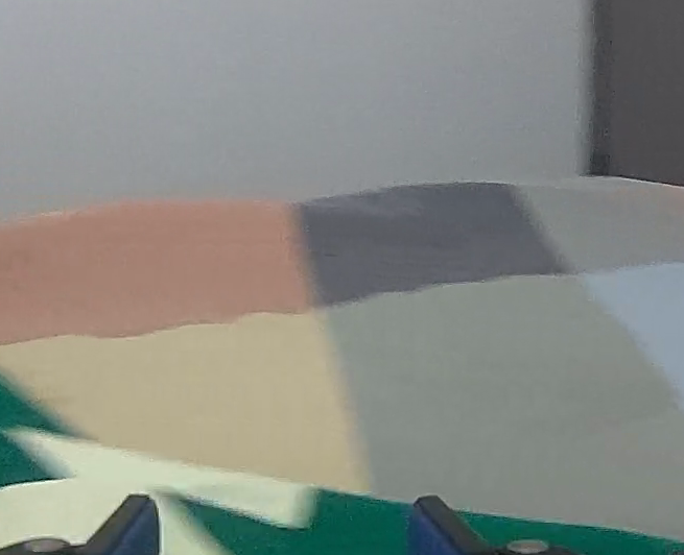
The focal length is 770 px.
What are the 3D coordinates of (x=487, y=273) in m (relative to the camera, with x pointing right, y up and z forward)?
(0.090, 0.003, 0.475)

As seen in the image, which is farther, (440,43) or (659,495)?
(440,43)

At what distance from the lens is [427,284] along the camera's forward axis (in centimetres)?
46.7

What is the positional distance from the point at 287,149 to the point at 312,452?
128.2 cm

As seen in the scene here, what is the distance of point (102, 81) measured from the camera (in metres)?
1.454

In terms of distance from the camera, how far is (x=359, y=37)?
1.501 m

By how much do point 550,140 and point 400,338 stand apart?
1350 millimetres

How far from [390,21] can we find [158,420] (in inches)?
50.26

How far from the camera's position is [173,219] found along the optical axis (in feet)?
1.763

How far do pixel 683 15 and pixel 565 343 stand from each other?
1.040m

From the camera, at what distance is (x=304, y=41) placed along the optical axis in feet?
4.886

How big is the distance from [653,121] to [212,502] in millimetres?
1322

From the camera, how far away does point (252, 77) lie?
1.503 meters

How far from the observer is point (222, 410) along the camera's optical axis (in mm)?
380

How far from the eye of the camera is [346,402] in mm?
379

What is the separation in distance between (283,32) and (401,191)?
1011 mm

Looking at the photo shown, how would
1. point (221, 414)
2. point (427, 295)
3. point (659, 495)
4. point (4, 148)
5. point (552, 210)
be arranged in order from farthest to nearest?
point (4, 148)
point (552, 210)
point (427, 295)
point (221, 414)
point (659, 495)

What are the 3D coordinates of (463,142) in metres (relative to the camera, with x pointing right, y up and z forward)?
(0.260, 0.290, 1.631)

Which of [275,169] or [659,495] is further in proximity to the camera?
[275,169]

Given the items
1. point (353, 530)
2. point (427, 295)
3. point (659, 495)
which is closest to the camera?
point (353, 530)

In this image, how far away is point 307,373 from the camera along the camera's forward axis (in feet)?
1.319

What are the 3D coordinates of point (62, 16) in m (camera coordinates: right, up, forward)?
(-0.535, 0.519, 1.386)
